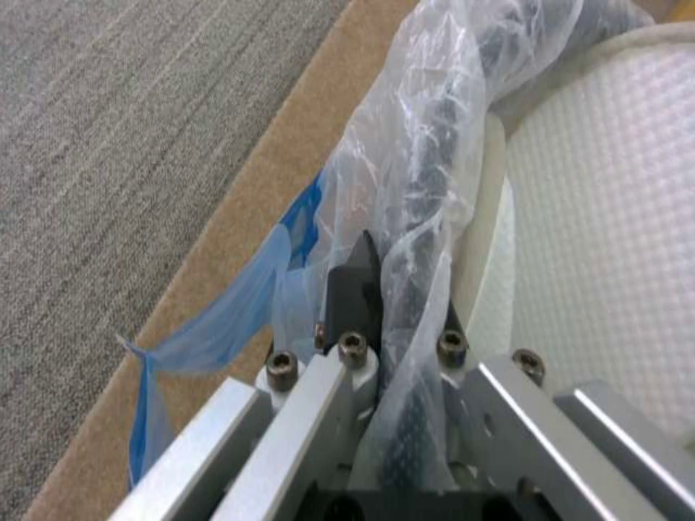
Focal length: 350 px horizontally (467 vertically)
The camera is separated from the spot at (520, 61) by 5 in.
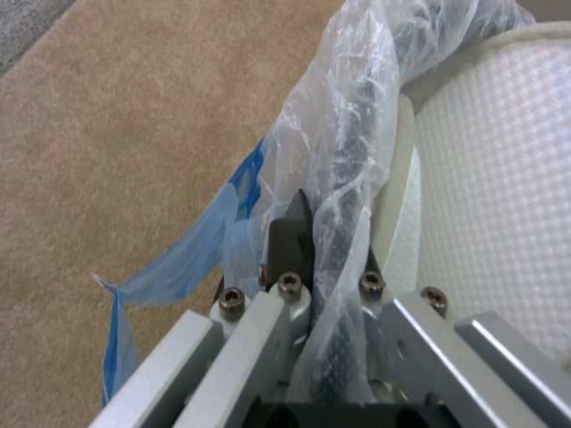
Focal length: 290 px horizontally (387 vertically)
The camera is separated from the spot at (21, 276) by 12 in.
